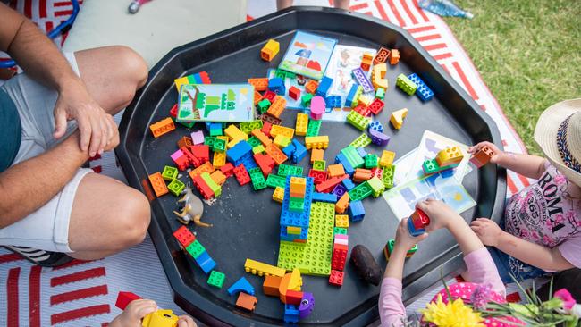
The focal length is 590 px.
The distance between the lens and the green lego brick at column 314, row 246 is 5 feet.
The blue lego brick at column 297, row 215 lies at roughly 5 feet from the camera.
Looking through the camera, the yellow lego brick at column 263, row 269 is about 5 feet away.
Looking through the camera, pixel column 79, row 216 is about 5 feet away.
